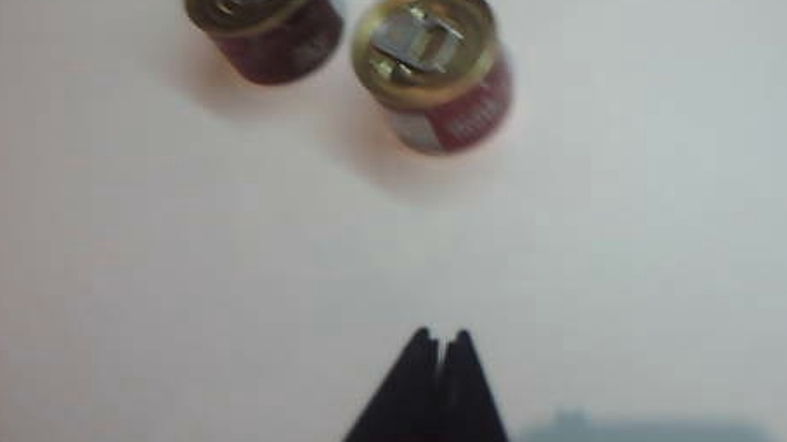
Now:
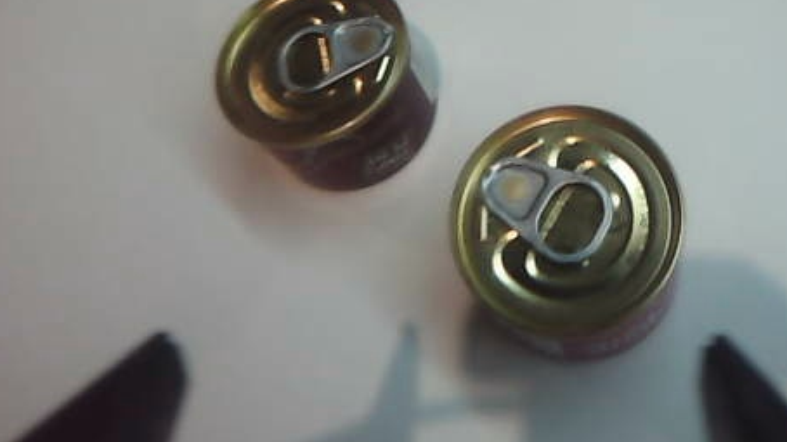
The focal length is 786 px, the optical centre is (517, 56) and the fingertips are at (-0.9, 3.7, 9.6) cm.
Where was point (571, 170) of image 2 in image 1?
[432, 22]
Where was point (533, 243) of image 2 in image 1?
[409, 63]
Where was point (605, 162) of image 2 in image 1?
[454, 16]
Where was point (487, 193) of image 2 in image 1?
[377, 38]
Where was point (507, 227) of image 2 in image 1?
[392, 58]
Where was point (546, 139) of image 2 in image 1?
[416, 7]
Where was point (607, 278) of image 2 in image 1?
[455, 75]
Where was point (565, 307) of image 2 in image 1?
[428, 95]
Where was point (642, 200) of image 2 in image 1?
[476, 32]
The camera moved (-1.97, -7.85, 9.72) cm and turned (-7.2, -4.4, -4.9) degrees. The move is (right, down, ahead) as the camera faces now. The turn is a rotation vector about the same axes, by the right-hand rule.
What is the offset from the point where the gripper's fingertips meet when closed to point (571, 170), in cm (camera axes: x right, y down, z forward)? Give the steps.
Same point in image 1: (432, 22)
Lens distortion: small
With the camera's turn undone = (432, 22) rotated by (7.2, 4.4, 4.9) degrees = (499, -82)
Disparity in y = -82 - 170 = -252 px
Pixels from centre = -82 - 56 = -138 px
Depth = (focal length * move down - pixels from centre * move ahead) / disparity = (786 * (-7.85) - (-138) * 9.72) / (-252) = (-6170.1 - (-1341.36)) / (-252) = -4828.74 / (-252) = 19.2 cm
Right of the camera = (x - centre x) * depth / focal length = (571 - 517) * 19.2 / 786 = 1.3 cm
Down from the camera = (y - centre y) * depth / focal length = (170 - 56) * 19.2 / 786 = 2.8 cm
From the fingertips = (right, down, depth) - fingertips = (1.3, 2.8, 19.2) - (-0.9, 3.7, 9.6) = (2.2, -0.9, 9.6) cm
Would the fingertips close on that exact spot? no
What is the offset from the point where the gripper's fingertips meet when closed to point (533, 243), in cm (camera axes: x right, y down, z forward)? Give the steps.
Same point in image 1: (409, 63)
Lens distortion: small
With the camera's turn undone = (409, 63) rotated by (7.2, 4.4, 4.9) degrees = (473, -43)
Disparity in y = -43 - 243 = -286 px
Pixels from centre = -43 - 56 = -99 px
Depth = (focal length * move down - pixels from centre * move ahead) / disparity = (786 * (-7.85) - (-99) * 9.72) / (-286) = (-6170.1 - (-962.28)) / (-286) = -5207.82 / (-286) = 18.2 cm
Right of the camera = (x - centre x) * depth / focal length = (533 - 517) * 18.2 / 786 = 0.4 cm
Down from the camera = (y - centre y) * depth / focal length = (243 - 56) * 18.2 / 786 = 4.3 cm
From the fingertips = (right, down, depth) - fingertips = (0.4, 4.3, 18.2) - (-0.9, 3.7, 9.6) = (1.3, 0.6, 8.6) cm
Would the fingertips close on that exact spot? no
